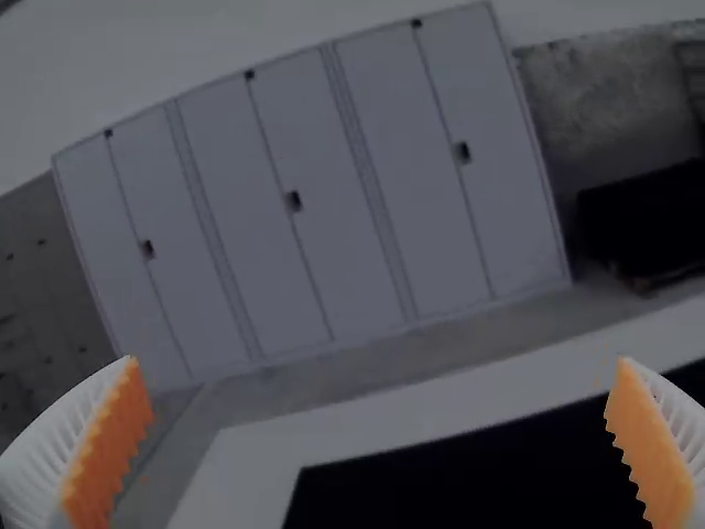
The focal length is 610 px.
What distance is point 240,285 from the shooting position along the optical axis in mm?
3590

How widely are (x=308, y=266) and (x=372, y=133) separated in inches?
33.62

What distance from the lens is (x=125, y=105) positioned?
3836 mm

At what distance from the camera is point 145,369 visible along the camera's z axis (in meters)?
3.774

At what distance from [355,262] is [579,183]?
161.4cm

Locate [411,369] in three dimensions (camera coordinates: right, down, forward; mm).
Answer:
(138, 477, 3053)

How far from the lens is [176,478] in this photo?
8.300 ft

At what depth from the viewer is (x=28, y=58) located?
3797 mm

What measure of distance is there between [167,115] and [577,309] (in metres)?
2.635

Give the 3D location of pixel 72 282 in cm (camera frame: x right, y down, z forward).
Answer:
(-214.2, 5.0, 365.9)

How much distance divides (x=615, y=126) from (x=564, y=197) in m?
0.633

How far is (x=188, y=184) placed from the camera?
3.441m

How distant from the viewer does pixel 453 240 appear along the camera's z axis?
347.3 centimetres

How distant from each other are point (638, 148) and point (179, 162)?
3021 millimetres

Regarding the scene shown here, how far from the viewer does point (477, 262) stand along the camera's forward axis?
3.504m

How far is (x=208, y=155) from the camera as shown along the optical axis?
133.77 inches

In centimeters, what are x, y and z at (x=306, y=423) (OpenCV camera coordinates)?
(-13.9, 26.5, 105.5)

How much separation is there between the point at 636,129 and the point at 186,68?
3132 millimetres
